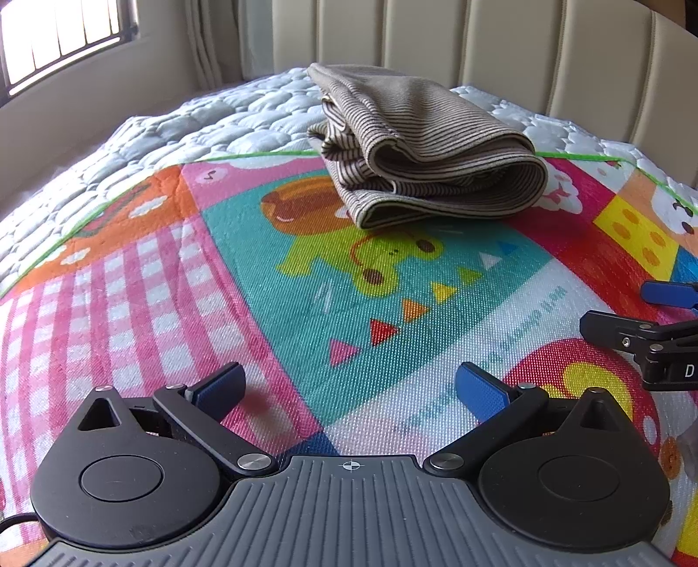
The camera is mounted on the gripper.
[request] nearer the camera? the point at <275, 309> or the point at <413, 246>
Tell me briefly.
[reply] The point at <275, 309>, I think.
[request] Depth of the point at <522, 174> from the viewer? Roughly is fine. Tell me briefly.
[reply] Approximately 230mm.
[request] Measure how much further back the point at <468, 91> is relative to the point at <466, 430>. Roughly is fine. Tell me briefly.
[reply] Around 382mm deeper.
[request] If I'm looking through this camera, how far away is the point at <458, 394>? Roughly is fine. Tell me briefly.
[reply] 142mm.
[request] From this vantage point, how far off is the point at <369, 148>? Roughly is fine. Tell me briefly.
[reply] That's 181mm.
